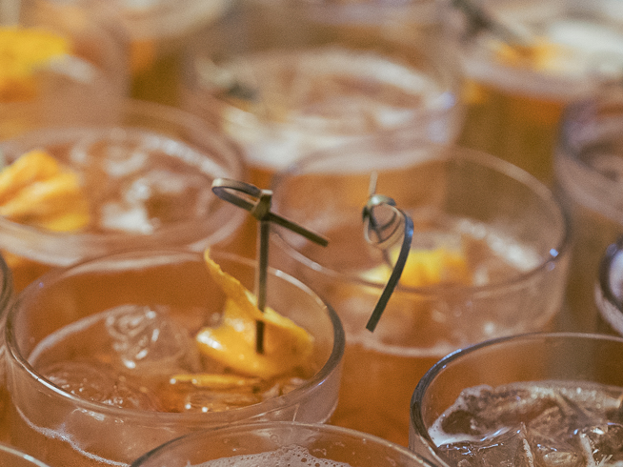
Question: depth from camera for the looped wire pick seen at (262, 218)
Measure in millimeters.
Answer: Estimated at 563 mm.

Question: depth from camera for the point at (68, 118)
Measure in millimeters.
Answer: Estimated at 713 mm.

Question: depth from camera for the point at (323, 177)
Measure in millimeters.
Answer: Estimated at 665 mm.

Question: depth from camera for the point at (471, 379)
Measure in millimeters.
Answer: Estimated at 555 mm.

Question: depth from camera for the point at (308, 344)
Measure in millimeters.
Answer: Estimated at 576 mm.

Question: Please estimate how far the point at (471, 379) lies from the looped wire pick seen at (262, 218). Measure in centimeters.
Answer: Roughly 6.1 cm in a straight line.

